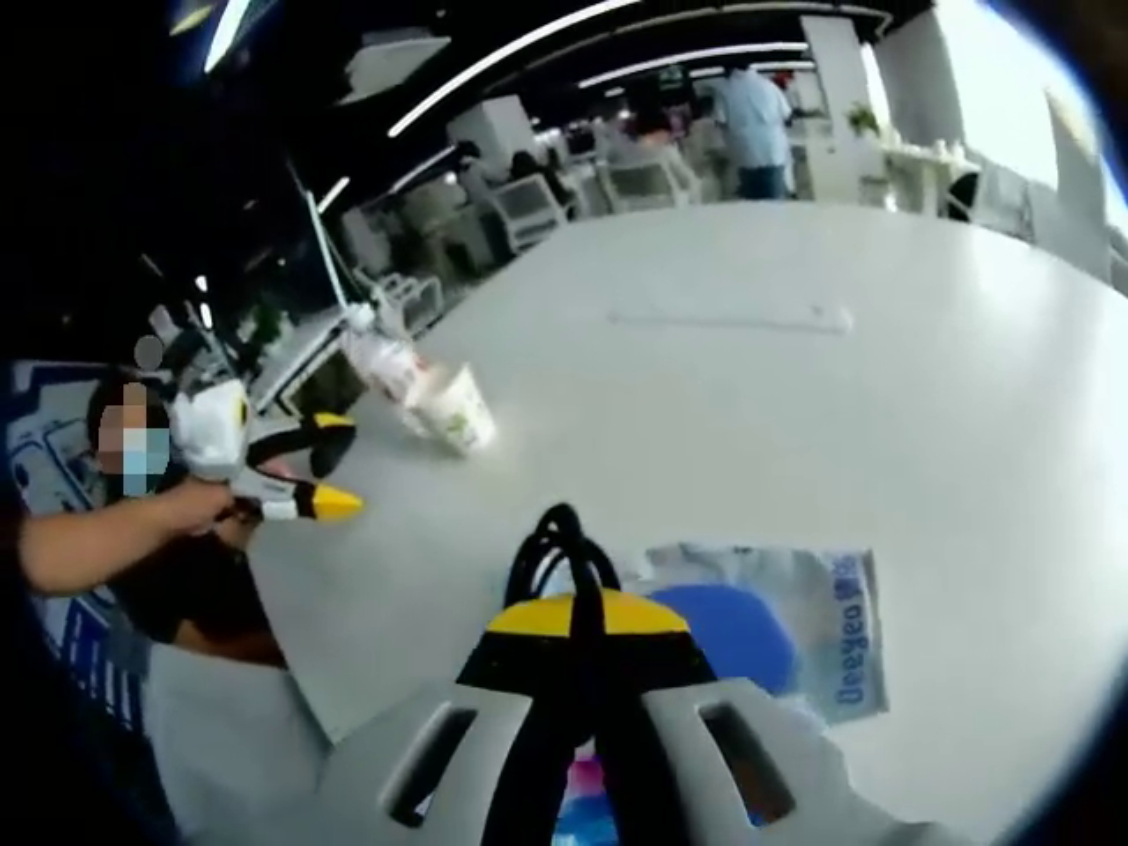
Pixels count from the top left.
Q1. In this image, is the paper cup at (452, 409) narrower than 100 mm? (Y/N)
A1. Y

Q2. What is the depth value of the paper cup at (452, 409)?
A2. 337 mm

